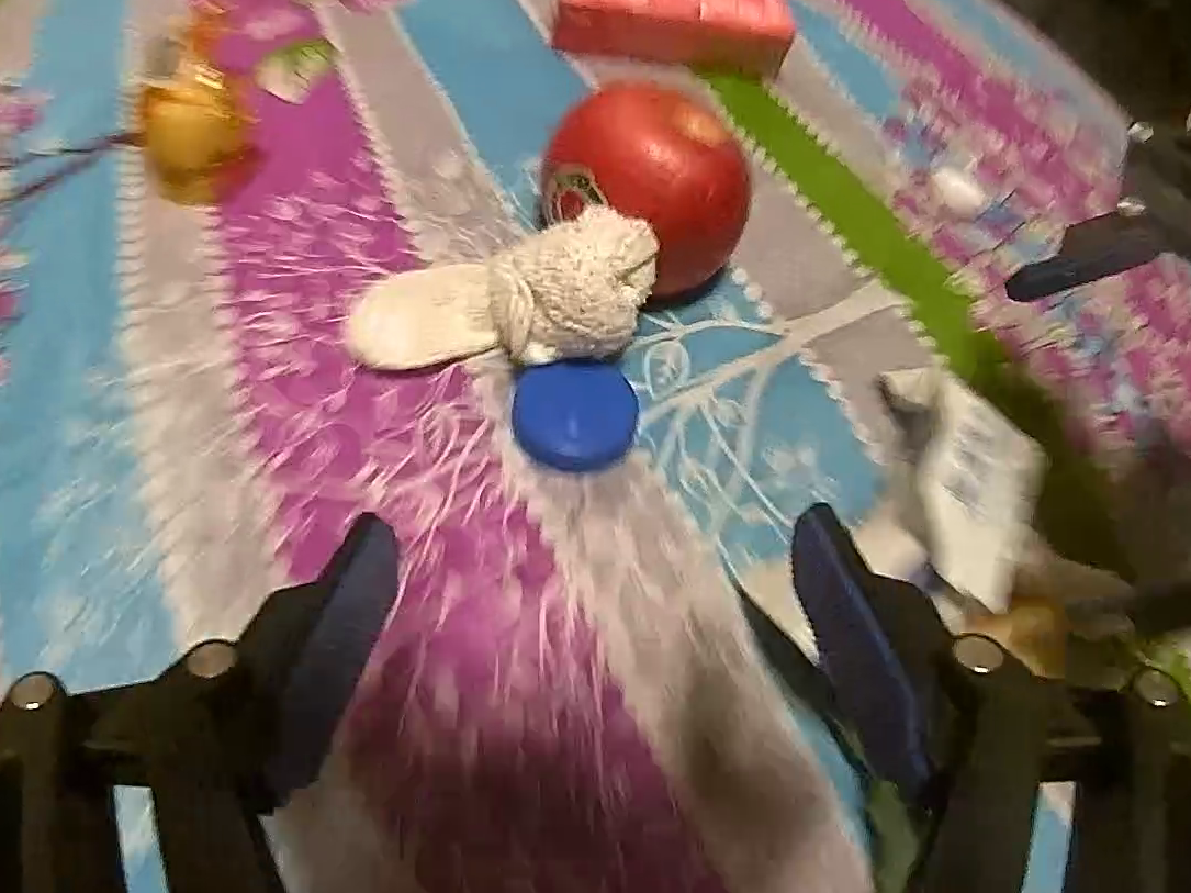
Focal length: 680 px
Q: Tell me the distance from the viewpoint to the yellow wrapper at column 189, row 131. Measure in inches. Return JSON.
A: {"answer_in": 8.9}
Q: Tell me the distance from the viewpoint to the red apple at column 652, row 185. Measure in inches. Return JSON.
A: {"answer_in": 8.4}
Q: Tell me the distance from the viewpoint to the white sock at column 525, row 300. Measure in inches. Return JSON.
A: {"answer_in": 8.1}
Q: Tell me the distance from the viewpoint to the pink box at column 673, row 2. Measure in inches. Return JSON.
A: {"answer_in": 12.7}
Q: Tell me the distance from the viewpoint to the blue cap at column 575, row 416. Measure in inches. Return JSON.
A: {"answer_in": 8.0}
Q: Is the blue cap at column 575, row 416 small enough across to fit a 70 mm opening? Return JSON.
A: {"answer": true}
